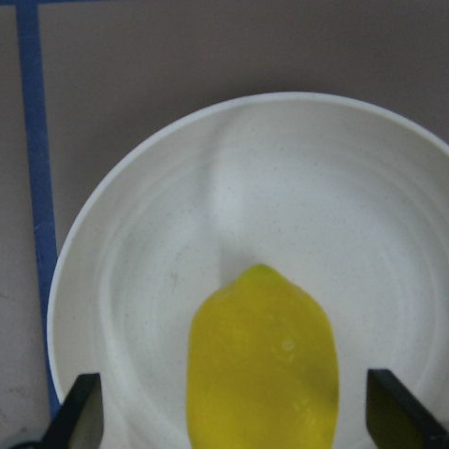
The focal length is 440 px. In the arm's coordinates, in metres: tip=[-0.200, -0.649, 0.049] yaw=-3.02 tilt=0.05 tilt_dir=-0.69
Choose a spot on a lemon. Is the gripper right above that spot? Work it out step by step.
Lemon: at (263, 367)
Spot straight below the gripper: (231, 381)
Gap right in the picture ≈ 0.010 m
Gap up in the picture ≈ 0.012 m
Picture right, in the arm's axes = (cos(yaw), sin(yaw)) = (cos(-3.02), sin(-3.02)) = (-0.993, -0.121)
Picture up, in the arm's axes = (-sin(yaw), cos(yaw)) = (0.121, -0.993)
Move = gap right × picture right + gap up × picture up = 0.010 × (-0.993, -0.121) + 0.012 × (0.121, -0.993) = (-0.008, -0.013) m
Target = tip + move = (-0.200, -0.649) + (-0.008, -0.013) = (-0.208, -0.662) m
Distance to move = √((-0.008)² + (-0.013)²) = 0.015 m
Lined up (within 0.02 m)? 0.015 < 0.02, so yes
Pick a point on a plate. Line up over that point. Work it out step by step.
Plate: at (326, 189)
Spot straight below the gripper: (231, 381)
Gap right in the picture ≈ 0.044 m
Gap up in the picture ≈ 0.070 m
Picture right, in the arm's axes = (cos(yaw), sin(yaw)) = (cos(-3.02), sin(-3.02)) = (-0.993, -0.121)
Picture up, in the arm's axes = (-sin(yaw), cos(yaw)) = (0.121, -0.993)
Move = gap right × picture right + gap up × picture up = 0.044 × (-0.993, -0.121) + 0.070 × (0.121, -0.993) = (-0.035, -0.075) m
Target = tip + move = (-0.200, -0.649) + (-0.035, -0.075) = (-0.235, -0.724) m
Distance to move = √((-0.035)² + (-0.075)²) = 0.083 m
Lined up already (within 0.02 m)? 0.083 ≥ 0.02, so no
